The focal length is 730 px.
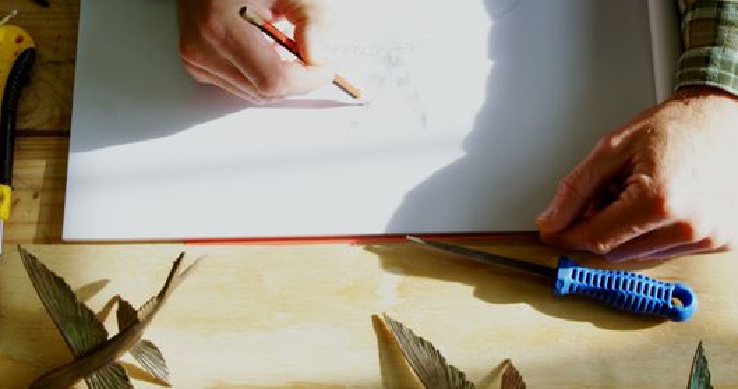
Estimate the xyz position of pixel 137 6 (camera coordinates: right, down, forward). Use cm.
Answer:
(-23, -18, 71)

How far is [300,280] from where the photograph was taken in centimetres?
63

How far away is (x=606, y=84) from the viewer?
0.71 m

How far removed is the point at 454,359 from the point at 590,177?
0.19 metres

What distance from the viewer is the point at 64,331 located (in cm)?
58

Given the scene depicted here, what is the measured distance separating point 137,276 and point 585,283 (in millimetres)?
382

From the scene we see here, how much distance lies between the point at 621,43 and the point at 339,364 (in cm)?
42

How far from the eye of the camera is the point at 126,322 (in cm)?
58

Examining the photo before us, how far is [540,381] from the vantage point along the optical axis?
0.61 meters

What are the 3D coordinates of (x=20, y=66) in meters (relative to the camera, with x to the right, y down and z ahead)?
(-0.32, -0.12, 0.66)

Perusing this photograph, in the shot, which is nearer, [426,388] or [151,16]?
[426,388]

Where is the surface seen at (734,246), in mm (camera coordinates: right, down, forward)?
(325, 46, 648)

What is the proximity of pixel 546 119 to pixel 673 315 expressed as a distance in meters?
0.21

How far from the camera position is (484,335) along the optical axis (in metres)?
0.62

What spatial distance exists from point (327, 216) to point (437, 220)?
10 centimetres

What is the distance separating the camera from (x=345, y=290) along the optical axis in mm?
629

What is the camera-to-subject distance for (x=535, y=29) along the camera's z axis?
28.3 inches

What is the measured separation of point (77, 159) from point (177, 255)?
0.13 metres

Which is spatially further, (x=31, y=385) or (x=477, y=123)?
(x=477, y=123)

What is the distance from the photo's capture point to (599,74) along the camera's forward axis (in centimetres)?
71
